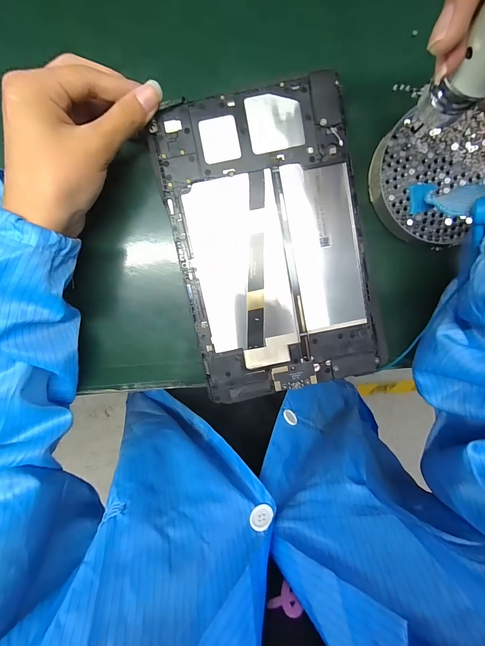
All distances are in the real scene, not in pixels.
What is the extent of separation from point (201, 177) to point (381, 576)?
11.98 inches

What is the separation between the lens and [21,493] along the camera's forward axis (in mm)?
231

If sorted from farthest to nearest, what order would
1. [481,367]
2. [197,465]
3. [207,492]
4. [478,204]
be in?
[197,465], [207,492], [481,367], [478,204]

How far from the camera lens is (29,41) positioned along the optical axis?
25.9cm

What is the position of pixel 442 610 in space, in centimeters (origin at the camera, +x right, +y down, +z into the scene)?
(11.4, 16.3, 16.9)

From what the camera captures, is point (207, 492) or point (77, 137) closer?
point (77, 137)

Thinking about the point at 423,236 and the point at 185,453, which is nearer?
the point at 423,236

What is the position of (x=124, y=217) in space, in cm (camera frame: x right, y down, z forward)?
(-11.6, -10.3, 29.0)

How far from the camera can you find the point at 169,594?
0.189 meters

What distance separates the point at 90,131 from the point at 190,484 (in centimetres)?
28.1

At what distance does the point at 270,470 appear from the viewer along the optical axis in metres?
0.283

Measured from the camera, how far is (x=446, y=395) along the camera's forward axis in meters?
0.256

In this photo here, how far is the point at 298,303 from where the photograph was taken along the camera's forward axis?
0.244 metres

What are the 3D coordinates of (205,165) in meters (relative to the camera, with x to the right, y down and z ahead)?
(-0.029, -0.125, 0.235)

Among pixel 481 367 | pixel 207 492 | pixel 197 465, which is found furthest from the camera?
pixel 197 465

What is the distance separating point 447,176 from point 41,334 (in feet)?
1.170

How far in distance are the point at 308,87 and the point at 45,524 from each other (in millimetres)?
401

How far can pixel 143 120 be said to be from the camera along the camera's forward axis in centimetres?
21.6

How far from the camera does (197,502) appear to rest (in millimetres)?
246

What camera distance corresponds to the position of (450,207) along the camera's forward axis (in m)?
0.193

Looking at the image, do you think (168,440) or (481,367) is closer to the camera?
(481,367)

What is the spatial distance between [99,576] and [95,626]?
0.071ft

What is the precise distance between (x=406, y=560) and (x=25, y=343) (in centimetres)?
30.2
